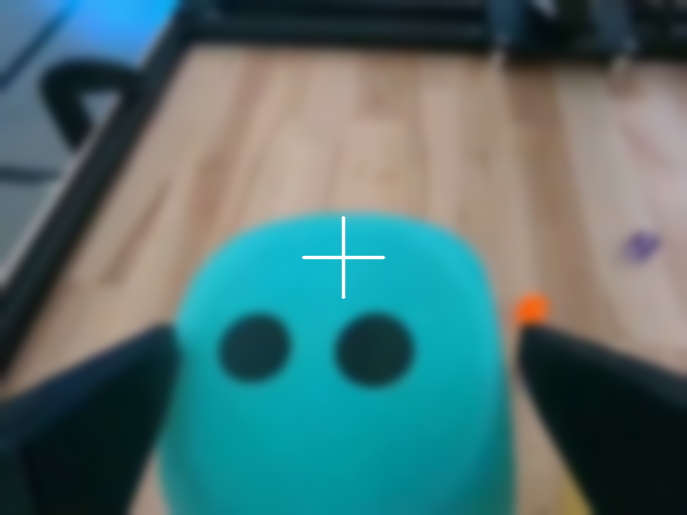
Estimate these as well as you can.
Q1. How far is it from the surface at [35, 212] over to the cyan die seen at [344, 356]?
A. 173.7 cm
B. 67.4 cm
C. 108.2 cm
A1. A. 173.7 cm

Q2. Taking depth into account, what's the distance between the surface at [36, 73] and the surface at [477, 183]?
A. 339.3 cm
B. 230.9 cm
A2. B. 230.9 cm

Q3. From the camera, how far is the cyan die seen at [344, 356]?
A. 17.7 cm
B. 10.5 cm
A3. B. 10.5 cm

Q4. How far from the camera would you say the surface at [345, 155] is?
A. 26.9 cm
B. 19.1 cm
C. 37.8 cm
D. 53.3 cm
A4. C. 37.8 cm

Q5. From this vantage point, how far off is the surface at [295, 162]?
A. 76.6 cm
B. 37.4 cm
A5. B. 37.4 cm

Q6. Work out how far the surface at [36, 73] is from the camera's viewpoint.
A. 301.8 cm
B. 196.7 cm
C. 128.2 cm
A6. B. 196.7 cm

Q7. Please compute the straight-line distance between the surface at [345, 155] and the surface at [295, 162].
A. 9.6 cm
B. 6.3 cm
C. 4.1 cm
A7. C. 4.1 cm

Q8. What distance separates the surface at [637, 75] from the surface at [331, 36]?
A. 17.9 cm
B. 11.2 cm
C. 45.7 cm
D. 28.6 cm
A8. D. 28.6 cm

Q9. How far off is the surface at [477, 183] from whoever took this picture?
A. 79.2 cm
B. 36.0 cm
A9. B. 36.0 cm

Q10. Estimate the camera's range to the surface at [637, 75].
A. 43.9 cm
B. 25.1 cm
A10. A. 43.9 cm

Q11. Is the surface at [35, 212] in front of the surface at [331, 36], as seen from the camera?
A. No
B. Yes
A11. A. No

